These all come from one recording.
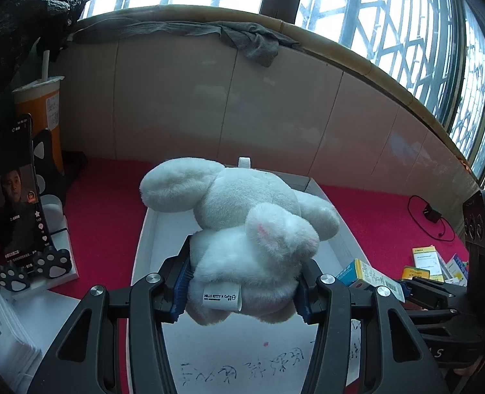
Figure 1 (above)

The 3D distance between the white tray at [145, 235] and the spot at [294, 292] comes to 15.1 cm.
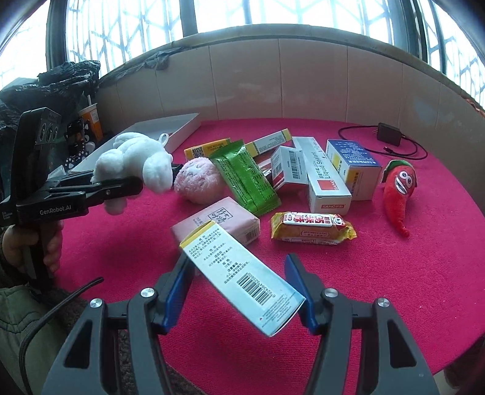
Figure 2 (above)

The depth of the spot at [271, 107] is 51.2 cm.
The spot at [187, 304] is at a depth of 13.5 cm.
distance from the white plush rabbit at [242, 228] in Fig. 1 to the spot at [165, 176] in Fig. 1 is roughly 4.2 cm
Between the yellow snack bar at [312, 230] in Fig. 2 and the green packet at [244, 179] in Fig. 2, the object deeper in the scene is the green packet.
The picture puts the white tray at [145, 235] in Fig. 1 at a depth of 17.5 cm.
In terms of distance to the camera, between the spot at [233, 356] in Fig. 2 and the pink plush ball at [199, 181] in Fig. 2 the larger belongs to the pink plush ball at [199, 181] in Fig. 2.
